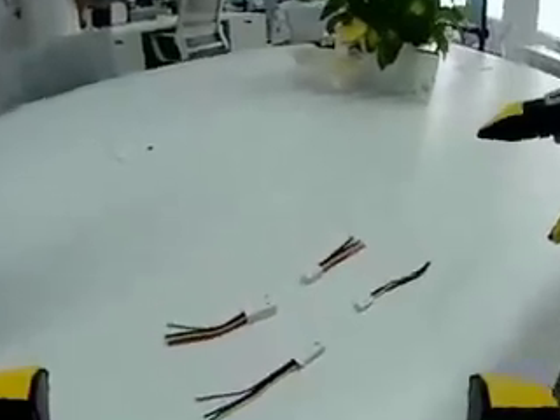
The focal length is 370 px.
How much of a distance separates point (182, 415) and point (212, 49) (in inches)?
135.36

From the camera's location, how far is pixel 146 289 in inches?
12.30

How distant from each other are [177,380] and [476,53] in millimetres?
1818

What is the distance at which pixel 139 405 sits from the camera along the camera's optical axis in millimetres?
218

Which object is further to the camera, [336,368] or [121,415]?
[336,368]

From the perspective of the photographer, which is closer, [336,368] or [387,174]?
[336,368]

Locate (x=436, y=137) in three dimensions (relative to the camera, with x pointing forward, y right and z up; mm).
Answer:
(585, 269, 123)

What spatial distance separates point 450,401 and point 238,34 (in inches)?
136.30

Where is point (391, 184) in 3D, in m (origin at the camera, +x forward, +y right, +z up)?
(0.457, 0.142, 0.032)

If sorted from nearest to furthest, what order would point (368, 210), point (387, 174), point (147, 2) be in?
1. point (368, 210)
2. point (387, 174)
3. point (147, 2)

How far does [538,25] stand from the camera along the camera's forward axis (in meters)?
3.540

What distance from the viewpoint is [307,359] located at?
25.3 centimetres

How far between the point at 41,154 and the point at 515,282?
74.3cm

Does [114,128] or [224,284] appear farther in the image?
[114,128]

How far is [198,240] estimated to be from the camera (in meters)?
0.371

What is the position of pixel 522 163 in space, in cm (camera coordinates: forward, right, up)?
(51.2, 40.1, 7.4)

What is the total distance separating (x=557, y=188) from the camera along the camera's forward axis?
1.474ft

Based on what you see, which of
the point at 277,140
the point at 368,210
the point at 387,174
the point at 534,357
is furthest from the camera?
the point at 277,140

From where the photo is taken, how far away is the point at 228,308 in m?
0.295

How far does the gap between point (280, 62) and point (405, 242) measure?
34.54 inches

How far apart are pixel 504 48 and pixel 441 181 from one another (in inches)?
201.93

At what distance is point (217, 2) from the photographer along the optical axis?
9.824ft

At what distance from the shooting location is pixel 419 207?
414mm
